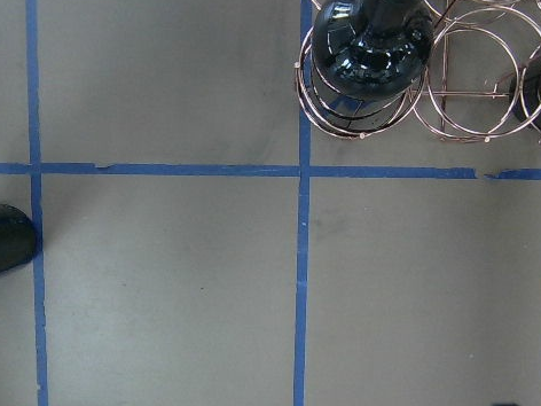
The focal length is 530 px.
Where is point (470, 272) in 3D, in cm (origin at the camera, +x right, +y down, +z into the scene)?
(18.3, 6.3, 47.6)

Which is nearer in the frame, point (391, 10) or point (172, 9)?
point (391, 10)

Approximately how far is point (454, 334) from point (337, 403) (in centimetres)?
12.7

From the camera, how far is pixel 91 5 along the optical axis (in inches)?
18.66

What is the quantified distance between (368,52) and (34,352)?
1.360 ft

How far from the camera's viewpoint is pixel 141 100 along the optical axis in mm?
479

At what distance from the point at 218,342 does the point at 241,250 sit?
9.0 cm

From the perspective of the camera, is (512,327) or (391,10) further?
(512,327)

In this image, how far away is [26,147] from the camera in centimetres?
48.8

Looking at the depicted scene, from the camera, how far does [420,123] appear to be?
0.468m

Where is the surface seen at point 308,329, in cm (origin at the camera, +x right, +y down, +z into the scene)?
(3.6, 11.8, 48.9)

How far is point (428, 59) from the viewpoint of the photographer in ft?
1.003

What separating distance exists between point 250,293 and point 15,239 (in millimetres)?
207

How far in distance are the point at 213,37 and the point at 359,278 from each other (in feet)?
0.824

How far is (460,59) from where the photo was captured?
18.11 inches

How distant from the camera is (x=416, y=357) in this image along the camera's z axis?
0.486 meters

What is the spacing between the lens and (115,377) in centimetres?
50.2

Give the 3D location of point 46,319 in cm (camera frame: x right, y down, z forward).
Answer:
(-21.0, 10.9, 50.1)

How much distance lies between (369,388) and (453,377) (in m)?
0.079

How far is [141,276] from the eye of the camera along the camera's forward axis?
19.40 inches

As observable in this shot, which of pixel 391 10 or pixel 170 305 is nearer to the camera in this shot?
pixel 391 10
